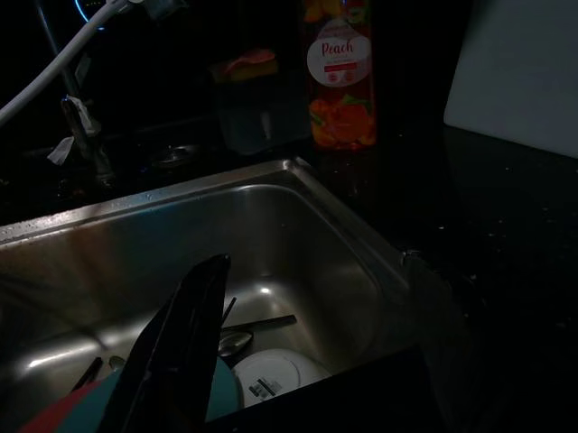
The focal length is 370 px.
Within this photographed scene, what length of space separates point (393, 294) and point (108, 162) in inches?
17.49

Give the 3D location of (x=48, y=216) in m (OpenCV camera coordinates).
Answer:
(-0.330, 0.015, 0.503)

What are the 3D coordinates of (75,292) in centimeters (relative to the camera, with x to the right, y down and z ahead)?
(-30.5, 12.5, 52.4)

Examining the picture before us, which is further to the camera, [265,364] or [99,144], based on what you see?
[99,144]

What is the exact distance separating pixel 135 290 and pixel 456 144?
0.496 meters

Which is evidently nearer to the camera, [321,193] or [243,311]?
[321,193]

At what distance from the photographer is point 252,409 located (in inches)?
6.60

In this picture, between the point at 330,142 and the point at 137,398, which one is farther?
the point at 330,142

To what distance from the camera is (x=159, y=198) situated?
520 millimetres

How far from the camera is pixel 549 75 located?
39.5 cm

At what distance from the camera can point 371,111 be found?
1.530 ft

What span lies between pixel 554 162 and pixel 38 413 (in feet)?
2.221

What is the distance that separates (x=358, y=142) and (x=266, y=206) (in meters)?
0.155

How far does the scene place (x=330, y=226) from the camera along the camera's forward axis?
15.33 inches

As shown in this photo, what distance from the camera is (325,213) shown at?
1.353ft

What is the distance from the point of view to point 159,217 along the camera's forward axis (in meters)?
0.518

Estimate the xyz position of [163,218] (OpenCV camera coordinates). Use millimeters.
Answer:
(-176, 18, 519)

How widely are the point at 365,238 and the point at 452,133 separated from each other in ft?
0.825

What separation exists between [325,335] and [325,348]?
0.016m

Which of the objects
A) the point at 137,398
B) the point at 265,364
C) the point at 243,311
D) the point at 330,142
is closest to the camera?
the point at 137,398

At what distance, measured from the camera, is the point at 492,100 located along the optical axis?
1.501ft

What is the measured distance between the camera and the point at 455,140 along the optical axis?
47.2cm

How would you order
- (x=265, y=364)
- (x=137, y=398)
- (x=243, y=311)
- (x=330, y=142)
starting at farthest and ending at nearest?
(x=243, y=311) > (x=330, y=142) > (x=265, y=364) > (x=137, y=398)
